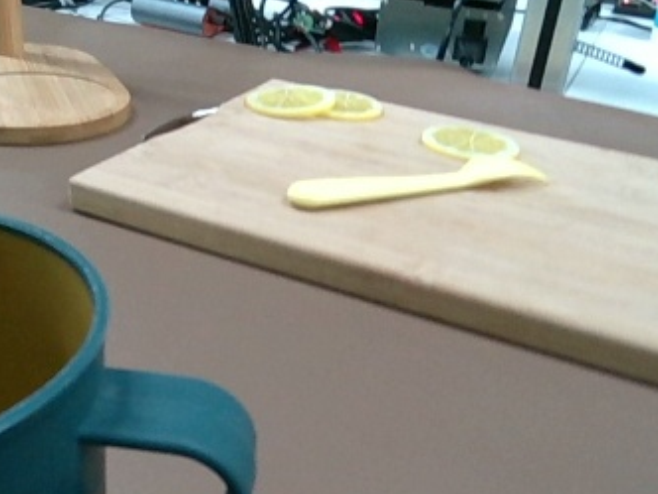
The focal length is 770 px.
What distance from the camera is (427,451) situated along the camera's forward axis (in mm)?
252

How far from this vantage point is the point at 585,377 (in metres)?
0.303

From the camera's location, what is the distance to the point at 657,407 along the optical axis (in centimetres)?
29.0

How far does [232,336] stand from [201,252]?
71 millimetres

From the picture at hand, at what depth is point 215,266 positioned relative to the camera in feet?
1.146

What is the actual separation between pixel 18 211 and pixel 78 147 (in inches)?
3.73

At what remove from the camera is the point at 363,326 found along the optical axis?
12.56 inches

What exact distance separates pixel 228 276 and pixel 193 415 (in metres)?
0.232

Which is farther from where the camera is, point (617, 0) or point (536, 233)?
point (617, 0)

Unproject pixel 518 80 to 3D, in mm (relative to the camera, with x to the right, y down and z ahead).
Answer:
(148, -130, 628)

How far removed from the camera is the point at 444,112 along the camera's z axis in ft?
1.819

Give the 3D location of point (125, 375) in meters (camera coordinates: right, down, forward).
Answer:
(-0.031, 0.020, 0.114)

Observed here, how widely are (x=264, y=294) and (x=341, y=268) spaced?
3.6 centimetres

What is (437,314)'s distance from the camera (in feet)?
1.074

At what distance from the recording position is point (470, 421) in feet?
0.885

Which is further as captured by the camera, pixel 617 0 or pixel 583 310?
pixel 617 0

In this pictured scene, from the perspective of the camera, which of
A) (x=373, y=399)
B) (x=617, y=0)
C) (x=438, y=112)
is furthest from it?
(x=617, y=0)

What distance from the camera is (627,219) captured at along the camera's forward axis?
407 mm

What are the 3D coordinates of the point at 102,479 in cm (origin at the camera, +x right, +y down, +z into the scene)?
(-3.6, 3.6, 11.6)

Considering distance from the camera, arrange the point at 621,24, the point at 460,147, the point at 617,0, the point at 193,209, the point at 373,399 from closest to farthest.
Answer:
the point at 373,399 < the point at 193,209 < the point at 460,147 < the point at 621,24 < the point at 617,0

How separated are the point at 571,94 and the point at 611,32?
355 millimetres

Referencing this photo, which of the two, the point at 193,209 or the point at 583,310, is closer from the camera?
the point at 583,310
